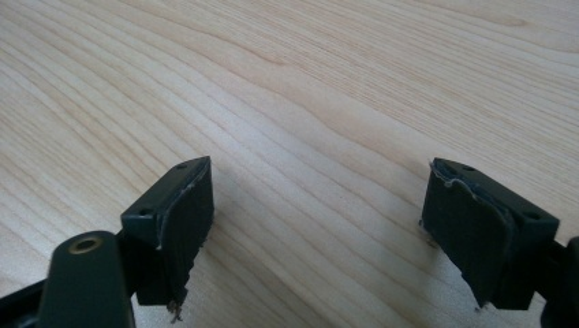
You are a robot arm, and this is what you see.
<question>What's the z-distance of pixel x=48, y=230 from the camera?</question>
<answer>Around 104 mm</answer>
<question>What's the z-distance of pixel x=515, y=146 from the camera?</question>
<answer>Around 119 mm</answer>
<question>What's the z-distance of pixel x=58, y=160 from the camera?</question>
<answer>Around 117 mm</answer>
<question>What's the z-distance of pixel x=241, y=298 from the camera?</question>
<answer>Around 94 mm</answer>
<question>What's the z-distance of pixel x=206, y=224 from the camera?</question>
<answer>Around 86 mm</answer>
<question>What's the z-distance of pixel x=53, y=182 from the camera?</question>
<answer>Around 113 mm</answer>
